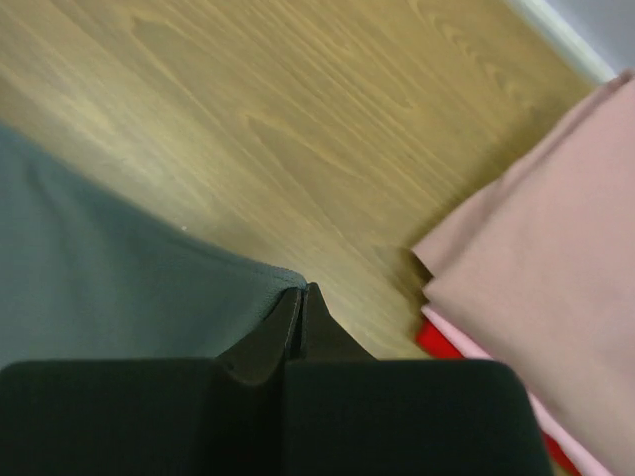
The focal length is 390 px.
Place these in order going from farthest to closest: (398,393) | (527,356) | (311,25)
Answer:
(311,25)
(527,356)
(398,393)

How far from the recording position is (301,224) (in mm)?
290

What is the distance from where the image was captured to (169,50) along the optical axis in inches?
11.21

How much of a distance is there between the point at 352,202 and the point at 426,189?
0.202ft

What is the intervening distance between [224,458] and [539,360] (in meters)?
0.245

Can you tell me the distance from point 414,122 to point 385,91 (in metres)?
0.034

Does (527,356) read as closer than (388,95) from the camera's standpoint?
Yes

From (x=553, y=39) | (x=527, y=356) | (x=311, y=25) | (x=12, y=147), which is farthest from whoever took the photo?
(x=553, y=39)

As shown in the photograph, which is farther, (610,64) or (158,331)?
(610,64)

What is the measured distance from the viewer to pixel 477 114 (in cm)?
32.2

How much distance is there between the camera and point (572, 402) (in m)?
0.236

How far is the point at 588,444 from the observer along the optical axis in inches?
9.74

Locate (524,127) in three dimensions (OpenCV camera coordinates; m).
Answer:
(0.175, -0.094, 0.329)

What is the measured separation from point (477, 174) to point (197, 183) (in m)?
0.219

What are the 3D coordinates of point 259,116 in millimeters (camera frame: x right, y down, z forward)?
(-43, -90, 292)

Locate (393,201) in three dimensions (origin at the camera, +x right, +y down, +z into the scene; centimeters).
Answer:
(5.9, -2.8, 30.3)

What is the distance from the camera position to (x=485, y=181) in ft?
1.044

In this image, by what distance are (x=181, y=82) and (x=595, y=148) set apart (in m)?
0.292

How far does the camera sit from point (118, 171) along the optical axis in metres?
0.271

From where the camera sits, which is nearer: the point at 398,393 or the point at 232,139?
the point at 398,393

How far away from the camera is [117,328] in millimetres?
242

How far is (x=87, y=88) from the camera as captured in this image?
27.3 centimetres

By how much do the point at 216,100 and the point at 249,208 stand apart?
0.083 metres
